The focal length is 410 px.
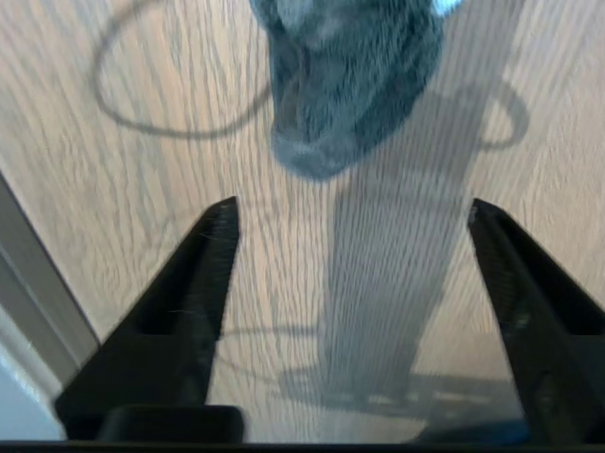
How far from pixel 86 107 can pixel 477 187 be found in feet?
0.850

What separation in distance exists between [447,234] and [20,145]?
1.003 ft

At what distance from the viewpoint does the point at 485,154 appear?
0.262 metres

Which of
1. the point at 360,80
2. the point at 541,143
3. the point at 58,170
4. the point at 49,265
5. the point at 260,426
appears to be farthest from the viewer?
the point at 260,426

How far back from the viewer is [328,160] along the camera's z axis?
262mm

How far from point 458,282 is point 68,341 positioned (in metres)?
0.358

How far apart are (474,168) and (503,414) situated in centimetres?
36.2

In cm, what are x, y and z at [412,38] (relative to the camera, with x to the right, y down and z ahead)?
(5.6, -9.6, 20.9)

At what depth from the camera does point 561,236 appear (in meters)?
0.301

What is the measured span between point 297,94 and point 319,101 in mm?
19

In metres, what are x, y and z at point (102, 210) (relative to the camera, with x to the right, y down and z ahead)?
(-0.152, -0.012, 0.320)

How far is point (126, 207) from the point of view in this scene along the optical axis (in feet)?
1.038

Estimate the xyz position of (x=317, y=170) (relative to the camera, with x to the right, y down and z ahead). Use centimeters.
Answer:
(1.0, -3.6, 27.0)

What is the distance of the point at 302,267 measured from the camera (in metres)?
0.346

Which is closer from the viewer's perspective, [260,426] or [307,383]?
[307,383]

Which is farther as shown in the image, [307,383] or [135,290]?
[307,383]

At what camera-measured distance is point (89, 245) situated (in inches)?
13.66

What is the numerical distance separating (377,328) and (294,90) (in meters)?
0.258

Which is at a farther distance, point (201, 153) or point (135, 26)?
point (201, 153)

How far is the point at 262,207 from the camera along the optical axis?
1.006 feet

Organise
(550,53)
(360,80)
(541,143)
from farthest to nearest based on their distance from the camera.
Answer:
(541,143) → (550,53) → (360,80)

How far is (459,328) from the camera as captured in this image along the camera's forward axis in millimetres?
383

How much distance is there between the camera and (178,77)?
0.246 metres
